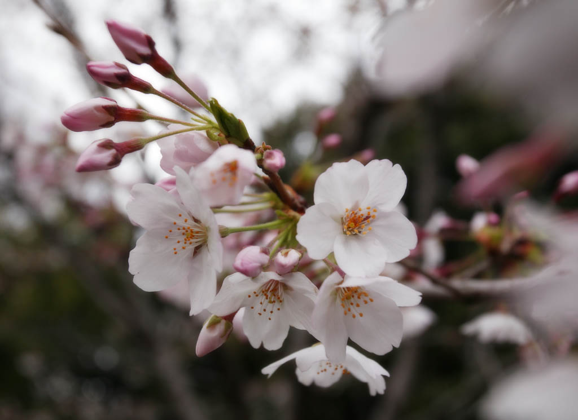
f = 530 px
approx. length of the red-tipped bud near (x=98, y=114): 23 mm.
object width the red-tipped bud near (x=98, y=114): 8 mm.
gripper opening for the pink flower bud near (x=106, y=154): 8 mm.
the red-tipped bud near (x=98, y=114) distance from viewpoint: 139 mm.
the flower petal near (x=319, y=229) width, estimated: 14 mm.
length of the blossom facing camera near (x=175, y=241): 36 mm.
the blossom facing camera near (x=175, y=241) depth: 148 mm.
